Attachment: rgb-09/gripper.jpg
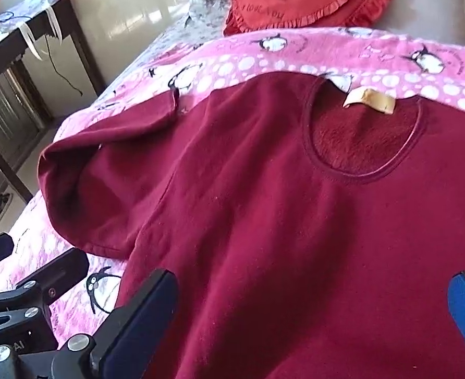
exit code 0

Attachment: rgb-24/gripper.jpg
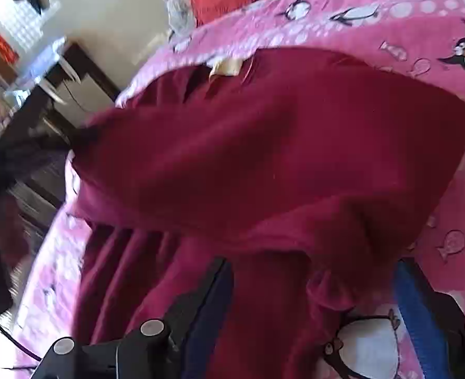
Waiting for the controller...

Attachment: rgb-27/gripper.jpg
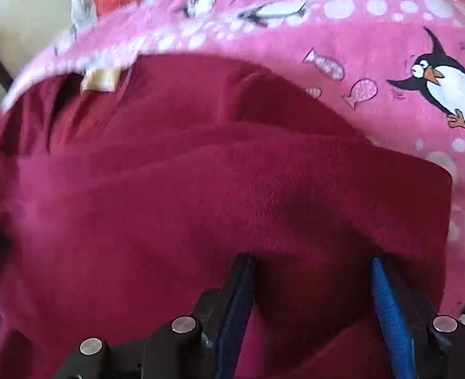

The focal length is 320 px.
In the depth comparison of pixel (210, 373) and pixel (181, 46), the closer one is pixel (210, 373).
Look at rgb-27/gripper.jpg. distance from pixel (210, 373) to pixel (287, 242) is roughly six centimetres
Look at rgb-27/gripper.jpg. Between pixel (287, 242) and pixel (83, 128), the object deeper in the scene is pixel (83, 128).
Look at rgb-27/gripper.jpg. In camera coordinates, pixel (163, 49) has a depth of twenty-three centimetres.
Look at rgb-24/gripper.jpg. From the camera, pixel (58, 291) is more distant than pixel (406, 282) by thirty-five centimetres.
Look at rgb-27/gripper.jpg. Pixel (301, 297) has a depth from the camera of eleven centimetres.
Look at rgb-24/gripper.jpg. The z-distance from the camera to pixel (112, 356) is seven centimetres.
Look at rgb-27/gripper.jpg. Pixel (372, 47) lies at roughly fifteen centimetres from the camera.
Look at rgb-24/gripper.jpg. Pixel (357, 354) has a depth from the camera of fifteen centimetres.
